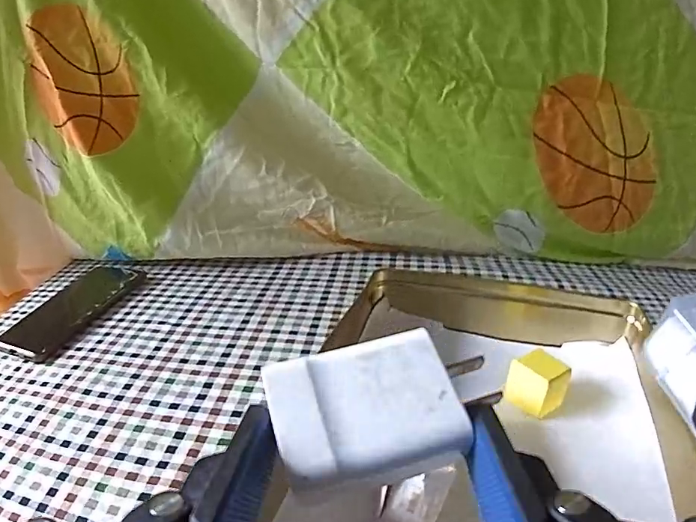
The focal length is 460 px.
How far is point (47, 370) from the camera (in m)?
0.28
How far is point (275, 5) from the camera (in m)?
0.34
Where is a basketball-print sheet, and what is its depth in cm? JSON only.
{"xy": [213, 22], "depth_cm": 34.7}
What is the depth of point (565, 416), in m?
0.25
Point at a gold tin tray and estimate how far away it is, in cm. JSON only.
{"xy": [500, 309], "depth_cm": 32.1}
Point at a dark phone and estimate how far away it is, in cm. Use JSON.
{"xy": [38, 336], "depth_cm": 30.7}
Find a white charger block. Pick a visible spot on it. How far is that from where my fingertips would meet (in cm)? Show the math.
Where the fingertips would meet: pixel (367, 418), depth ≈ 13.1 cm
White charger block: pixel (375, 410), depth ≈ 10.9 cm
Ahead = object depth − fingertip depth = 10.9 − 13.1 = -2.2 cm
Right of the fingertips ≈ 0.2 cm
Down from the fingertips ≈ -0.8 cm
Distance = √(ahead² + right² + down²) = √((-2.2)² + 0.2² + (-0.8)²) = 2.3 cm
